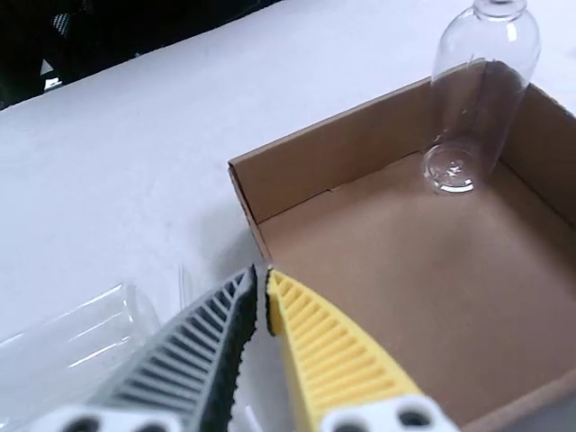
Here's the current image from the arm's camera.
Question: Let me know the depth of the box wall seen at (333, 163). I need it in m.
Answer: 0.263 meters.

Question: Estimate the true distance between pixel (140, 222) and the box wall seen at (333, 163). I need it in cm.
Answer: 14.2 centimeters.

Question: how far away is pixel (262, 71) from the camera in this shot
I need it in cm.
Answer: 37.4 centimeters.

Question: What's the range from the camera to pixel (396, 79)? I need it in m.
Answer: 0.337 meters.

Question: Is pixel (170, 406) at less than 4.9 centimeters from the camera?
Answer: No.

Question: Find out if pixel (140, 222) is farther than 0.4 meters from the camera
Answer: No.

